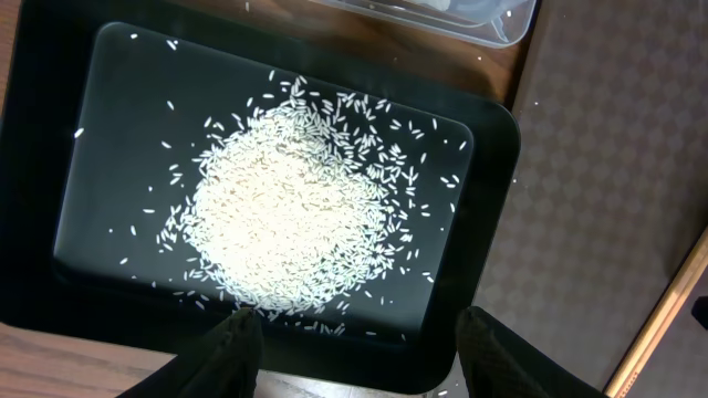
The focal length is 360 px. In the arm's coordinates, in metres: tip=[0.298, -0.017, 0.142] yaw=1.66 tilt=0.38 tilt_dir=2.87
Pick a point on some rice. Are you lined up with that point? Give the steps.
Rice: at (294, 210)
Going straight down, the gripper lands at: (324, 227)
Offset right in the image ≈ -0.019 m
Offset up in the image ≈ 0.012 m
Image right, in the arm's axes = (cos(yaw), sin(yaw)) = (cos(1.66), sin(1.66)) = (-0.089, 0.996)
Image up, in the arm's axes = (-sin(yaw), cos(yaw)) = (-0.996, -0.089)
Move = offset right × image right + offset up × image up = -0.019 × (-0.089, 0.996) + 0.012 × (-0.996, -0.089) = (-0.010, -0.020) m
Goal = tip + move = (0.298, -0.017) + (-0.010, -0.020) = (0.288, -0.037) m
Length of the move = √((-0.010)² + (-0.020)²) = 0.022 m
Lined up (within 0.02 m)? 0.022 ≥ 0.02, so no
